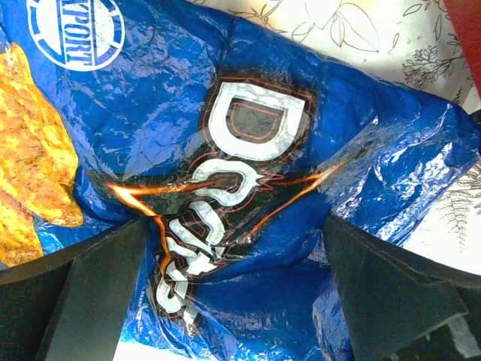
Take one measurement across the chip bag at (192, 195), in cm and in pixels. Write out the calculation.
Real size ≈ 15.2 cm
Opposite edges: (134, 342), (260, 27)
Size in pixels = √((260 - 134)² + (342 - 27)²) = 339 px
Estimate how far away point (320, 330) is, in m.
0.132
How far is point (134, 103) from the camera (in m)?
0.103
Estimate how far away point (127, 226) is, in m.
0.122
